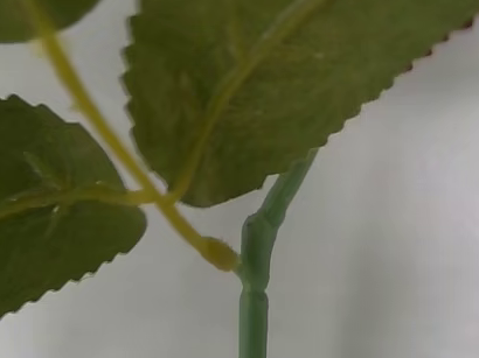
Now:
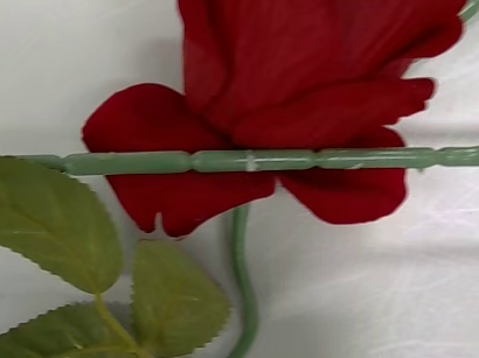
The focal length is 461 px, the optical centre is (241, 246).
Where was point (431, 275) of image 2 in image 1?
out of view
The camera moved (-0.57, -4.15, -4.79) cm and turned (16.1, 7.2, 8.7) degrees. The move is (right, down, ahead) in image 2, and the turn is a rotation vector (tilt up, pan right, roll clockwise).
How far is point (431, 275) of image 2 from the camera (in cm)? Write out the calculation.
Match in image 1: out of view, so can't triangulate
Depth by eye ≈ 15.9 cm
